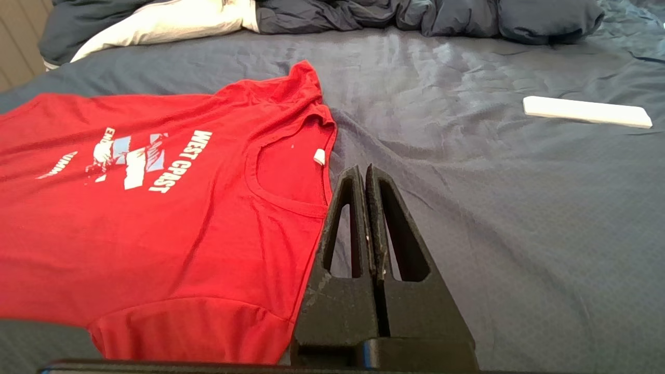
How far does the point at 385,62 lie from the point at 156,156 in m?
0.507

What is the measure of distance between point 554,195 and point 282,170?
11.86 inches

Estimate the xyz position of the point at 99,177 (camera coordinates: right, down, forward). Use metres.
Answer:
(-0.291, -0.015, 0.413)

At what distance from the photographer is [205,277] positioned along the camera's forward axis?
0.302 m

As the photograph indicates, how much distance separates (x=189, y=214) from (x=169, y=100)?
11.96 inches

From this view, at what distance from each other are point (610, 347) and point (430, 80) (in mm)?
500

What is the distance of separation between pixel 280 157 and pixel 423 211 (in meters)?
0.186

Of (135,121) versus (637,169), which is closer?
(637,169)

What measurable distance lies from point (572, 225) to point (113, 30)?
1056 mm

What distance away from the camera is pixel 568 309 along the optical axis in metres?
0.264

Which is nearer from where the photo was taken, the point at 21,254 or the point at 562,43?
the point at 21,254

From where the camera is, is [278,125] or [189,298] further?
[278,125]

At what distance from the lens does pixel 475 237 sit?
1.062 feet

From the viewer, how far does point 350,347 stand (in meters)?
0.067

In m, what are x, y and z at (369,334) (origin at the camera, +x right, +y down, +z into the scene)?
(0.007, 0.030, 0.069)

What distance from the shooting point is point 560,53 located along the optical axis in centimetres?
71.0

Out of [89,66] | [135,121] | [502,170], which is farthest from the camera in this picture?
[89,66]

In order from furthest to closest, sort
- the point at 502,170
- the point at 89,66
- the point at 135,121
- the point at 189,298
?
the point at 89,66 → the point at 135,121 → the point at 502,170 → the point at 189,298

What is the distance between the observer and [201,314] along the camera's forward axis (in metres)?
0.277

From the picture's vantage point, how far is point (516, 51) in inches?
29.18

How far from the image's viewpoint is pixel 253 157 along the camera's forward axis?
1.402ft

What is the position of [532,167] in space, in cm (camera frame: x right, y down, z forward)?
(23.1, -2.5, 38.4)

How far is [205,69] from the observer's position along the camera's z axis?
734 millimetres
